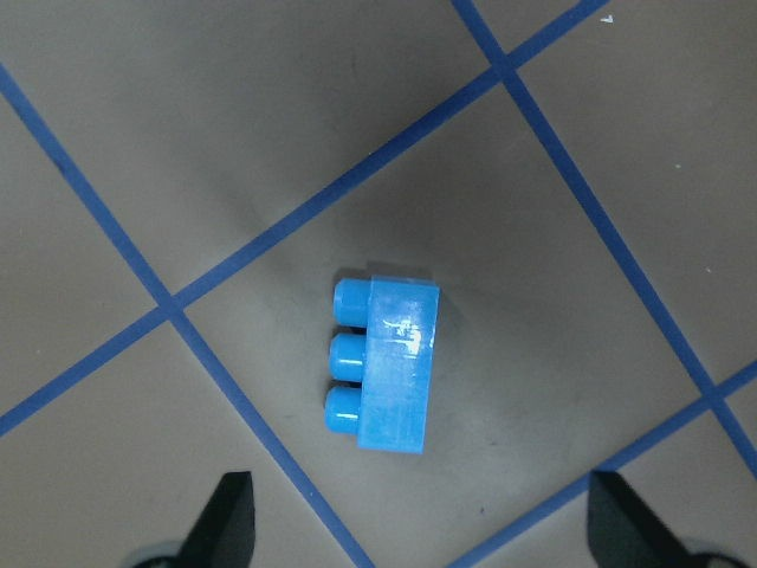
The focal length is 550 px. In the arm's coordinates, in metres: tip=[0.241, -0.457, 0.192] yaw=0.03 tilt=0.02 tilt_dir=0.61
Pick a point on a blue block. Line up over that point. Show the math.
Blue block: pixel (387, 360)
Going straight down, the gripper lands at: (401, 364)
Gap right in the picture ≈ -0.008 m
Gap up in the picture ≈ 0.002 m
Picture right, in the arm's axes = (cos(yaw), sin(yaw)) = (cos(0.03), sin(0.03)) = (1.000, 0.030)
Picture up, in the arm's axes = (-sin(yaw), cos(yaw)) = (-0.030, 1.000)
Move = gap right · picture right + gap up · picture up = -0.008 · (1.000, 0.030) + 0.002 · (-0.030, 1.000) = (-0.008, 0.002) m
Goal = tip + move = (0.241, -0.457) + (-0.008, 0.002) = (0.233, -0.455) m
Length of the move = √((-0.008)² + 0.002²) = 0.008 m
Lined up before the move (within 0.02 m)? 0.008 < 0.02, so yes
